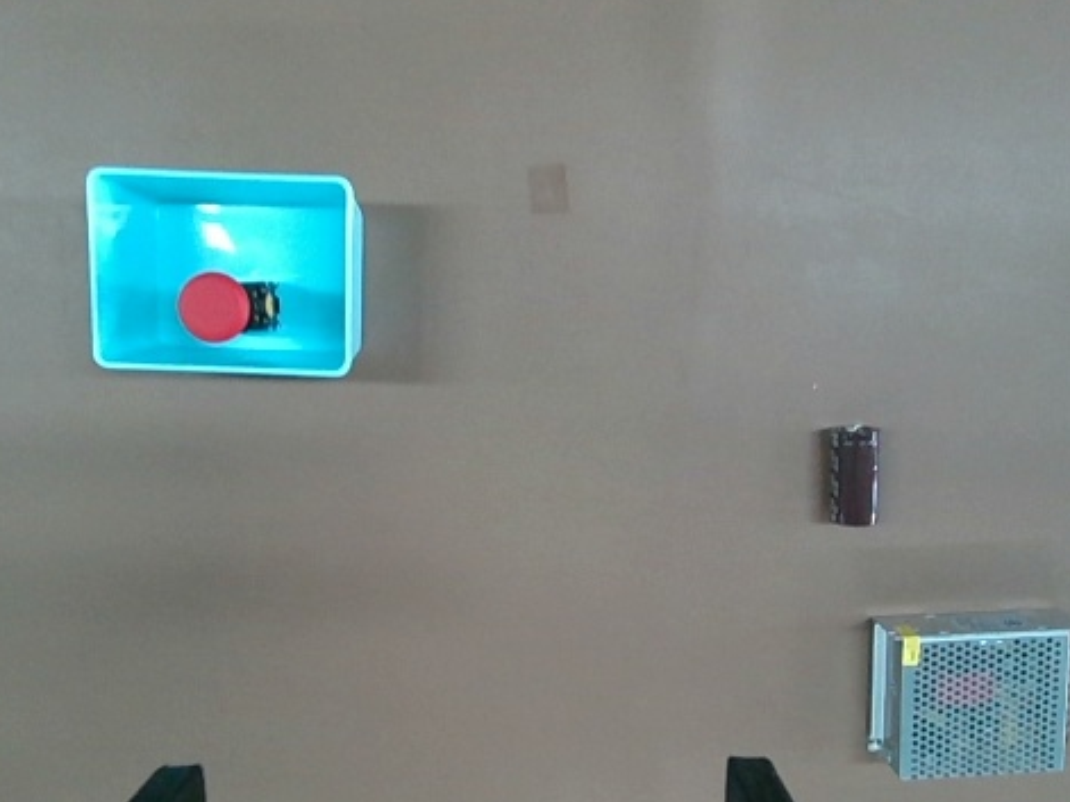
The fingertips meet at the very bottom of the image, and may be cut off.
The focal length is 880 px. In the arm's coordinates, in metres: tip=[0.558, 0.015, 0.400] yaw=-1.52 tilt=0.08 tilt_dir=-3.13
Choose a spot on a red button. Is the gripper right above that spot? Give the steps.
Red button: at (214, 305)
Spot straight below the gripper: (513, 439)
Gap right in the image ≈ -0.158 m
Gap up in the image ≈ 0.089 m
Image right, in the arm's axes = (cos(yaw), sin(yaw)) = (cos(-1.52), sin(-1.52)) = (0.051, -0.999)
Image up, in the arm's axes = (-sin(yaw), cos(yaw)) = (0.999, 0.051)
Move = gap right · image right + gap up · image up = -0.158 · (0.051, -0.999) + 0.089 · (0.999, 0.051) = (0.081, 0.162) m
Target = tip + move = (0.558, 0.015) + (0.081, 0.162) = (0.639, 0.177) m
Length of the move = √(0.081² + 0.162²) = 0.181 m
Lined up (within 0.02 m)? 0.181 ≥ 0.02, so no
